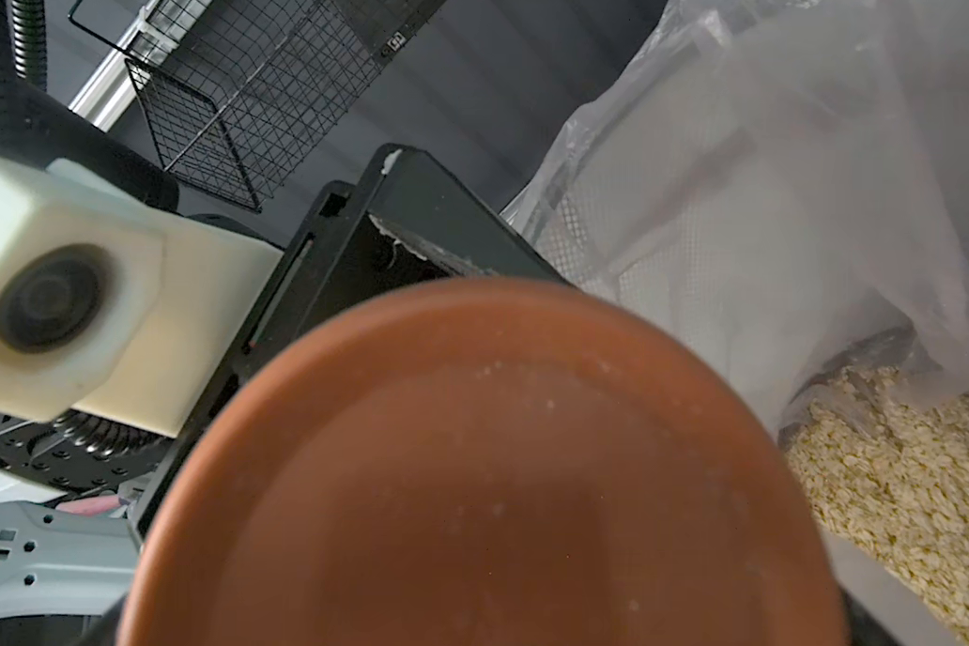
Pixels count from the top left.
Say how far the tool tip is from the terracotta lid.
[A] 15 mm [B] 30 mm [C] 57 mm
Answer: [B]
